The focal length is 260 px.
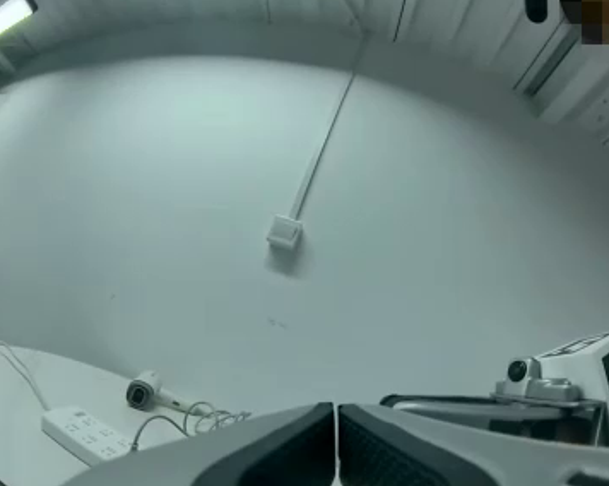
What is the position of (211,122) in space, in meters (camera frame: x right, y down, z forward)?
(-0.365, -0.474, 0.973)

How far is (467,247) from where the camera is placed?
76.3 cm

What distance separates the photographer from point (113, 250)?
0.806m

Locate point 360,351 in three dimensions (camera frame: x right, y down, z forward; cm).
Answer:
(15.3, 30.5, 66.9)

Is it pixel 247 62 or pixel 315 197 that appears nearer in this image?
pixel 315 197

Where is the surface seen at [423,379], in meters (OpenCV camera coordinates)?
(0.342, 0.391, 0.630)

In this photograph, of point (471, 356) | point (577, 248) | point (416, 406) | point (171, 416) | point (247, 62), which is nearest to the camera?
point (416, 406)

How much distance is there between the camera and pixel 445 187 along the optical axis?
0.840 m

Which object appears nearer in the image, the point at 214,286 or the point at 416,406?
the point at 416,406

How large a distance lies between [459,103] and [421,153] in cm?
40.4

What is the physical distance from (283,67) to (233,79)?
220 millimetres

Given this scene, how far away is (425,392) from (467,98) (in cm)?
125.9

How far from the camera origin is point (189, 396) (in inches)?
25.04

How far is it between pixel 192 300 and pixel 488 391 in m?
0.964

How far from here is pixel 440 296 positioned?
2.333 ft

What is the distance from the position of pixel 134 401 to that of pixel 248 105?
1.054 meters

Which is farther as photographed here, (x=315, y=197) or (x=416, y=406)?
(x=315, y=197)

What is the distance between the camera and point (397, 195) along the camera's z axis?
831 mm

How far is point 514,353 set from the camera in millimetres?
634

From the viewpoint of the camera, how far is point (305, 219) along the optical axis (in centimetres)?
81.0

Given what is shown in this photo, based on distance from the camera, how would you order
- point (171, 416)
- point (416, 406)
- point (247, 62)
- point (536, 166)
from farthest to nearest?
point (247, 62)
point (536, 166)
point (171, 416)
point (416, 406)

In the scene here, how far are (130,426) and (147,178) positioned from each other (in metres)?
0.806

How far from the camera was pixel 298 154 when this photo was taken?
898 millimetres
